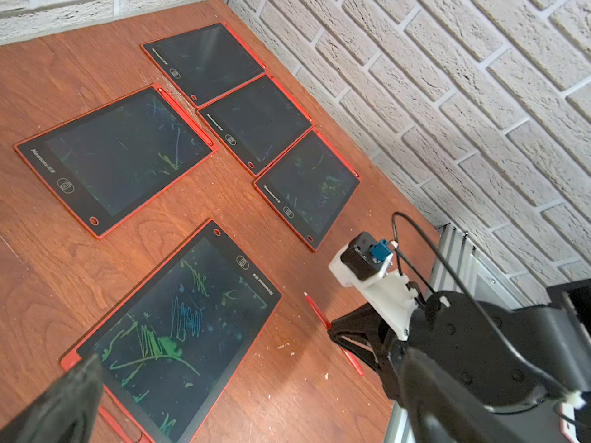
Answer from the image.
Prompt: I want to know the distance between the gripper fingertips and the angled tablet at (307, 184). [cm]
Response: 45.0 cm

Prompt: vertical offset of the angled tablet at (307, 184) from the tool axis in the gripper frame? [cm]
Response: Down by 14.7 cm

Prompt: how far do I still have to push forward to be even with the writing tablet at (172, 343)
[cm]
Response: 16.5 cm

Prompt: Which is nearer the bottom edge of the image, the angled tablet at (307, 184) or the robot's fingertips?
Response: The robot's fingertips

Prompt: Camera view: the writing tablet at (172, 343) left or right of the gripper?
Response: Left

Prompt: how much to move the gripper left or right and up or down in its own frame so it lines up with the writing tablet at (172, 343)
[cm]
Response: Left by 9.1 cm / down by 20.5 cm

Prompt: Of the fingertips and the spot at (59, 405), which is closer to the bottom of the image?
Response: The spot at (59, 405)

